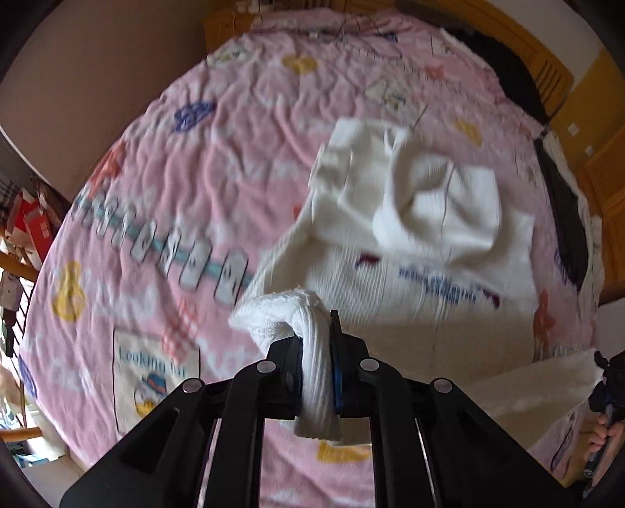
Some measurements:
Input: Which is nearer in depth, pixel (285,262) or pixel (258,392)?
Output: Pixel (258,392).
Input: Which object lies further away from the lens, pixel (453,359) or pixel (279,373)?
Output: Pixel (453,359).
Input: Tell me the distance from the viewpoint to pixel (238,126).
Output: Approximately 41.2 centimeters.
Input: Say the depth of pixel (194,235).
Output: Approximately 34.9 centimeters.
